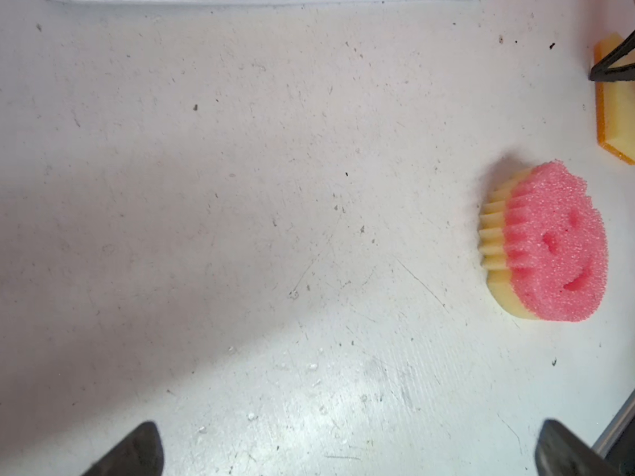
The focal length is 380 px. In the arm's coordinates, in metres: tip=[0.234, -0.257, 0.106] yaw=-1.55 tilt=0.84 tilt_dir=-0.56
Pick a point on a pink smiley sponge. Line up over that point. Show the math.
Pink smiley sponge: at (544, 238)
Going straight down, the gripper lands at: (233, 387)
Gap right in the image: about 0.202 m
Gap up in the image: about 0.078 m
Image right, in the arm's axes = (cos(yaw), sin(yaw)) = (cos(-1.55), sin(-1.55)) = (0.021, -1.000)
Image up, in the arm's axes = (-sin(yaw), cos(yaw)) = (1.000, 0.021)
Move = gap right * image right + gap up * image up = 0.202 * (0.021, -1.000) + 0.078 * (1.000, 0.021) = (0.082, -0.200) m
Goal = tip + move = (0.234, -0.257) + (0.082, -0.200) = (0.316, -0.457) m
Length of the move = sqrt(0.082^2 + (-0.200)^2) = 0.216 m
Lined up to begin with (within 0.02 m)? 0.216 >= 0.02, so no
